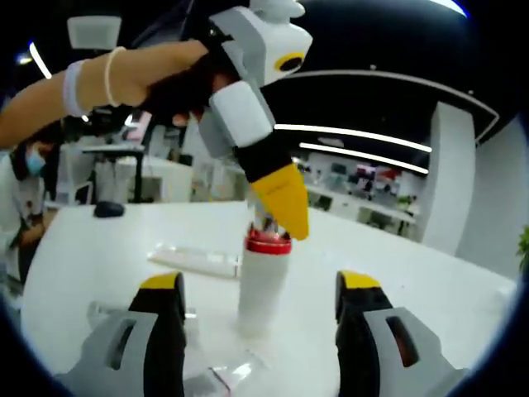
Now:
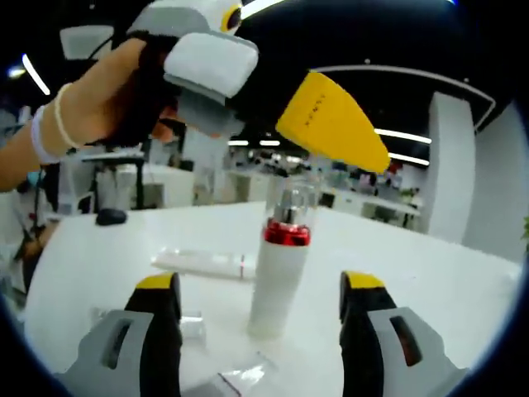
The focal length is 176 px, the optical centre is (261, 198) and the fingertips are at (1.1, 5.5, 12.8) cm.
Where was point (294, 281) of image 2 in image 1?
[278, 285]
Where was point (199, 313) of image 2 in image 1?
[193, 310]
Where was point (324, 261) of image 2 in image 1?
[316, 264]
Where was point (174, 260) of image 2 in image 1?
[171, 257]
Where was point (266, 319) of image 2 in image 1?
[253, 319]
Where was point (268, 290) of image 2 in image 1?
[253, 293]
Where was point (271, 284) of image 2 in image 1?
[256, 288]
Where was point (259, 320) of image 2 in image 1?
[246, 320]
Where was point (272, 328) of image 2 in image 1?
[259, 328]
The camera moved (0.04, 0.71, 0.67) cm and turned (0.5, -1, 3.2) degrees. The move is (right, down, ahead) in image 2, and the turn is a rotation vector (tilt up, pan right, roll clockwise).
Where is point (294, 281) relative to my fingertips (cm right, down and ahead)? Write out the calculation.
Match in image 1: (278, 285)
Lens distortion: small
Without the rotation = (278, 285) rotated by (-0.5, 1, -3.2) degrees = (286, 286)
Disparity in x = 286 - 294 = -8 px, too small to triangulate
Estimated depth ≈ 13.5 cm
Right of the camera ≈ 2.8 cm
Down from the camera ≈ 7.0 cm
From the fingertips = (right, down, depth) - fingertips = (2.8, 7.0, 13.5) - (1.1, 5.5, 12.8) = (1.7, 1.5, 0.7) cm
Would closing now pinch that exact spot? maybe
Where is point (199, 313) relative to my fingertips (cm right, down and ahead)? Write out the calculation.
Match in image 1: (193, 310)
Lens distortion: too large to triangulate
Estimated depth ≈ 15.7 cm
Right of the camera ≈ -6.9 cm
Down from the camera ≈ 13.0 cm
From the fingertips = (right, down, depth) - fingertips = (-6.9, 13.0, 15.7) - (1.1, 5.5, 12.8) = (-8.0, 7.5, 2.9) cm
Would closing now pinch that exact spot? no
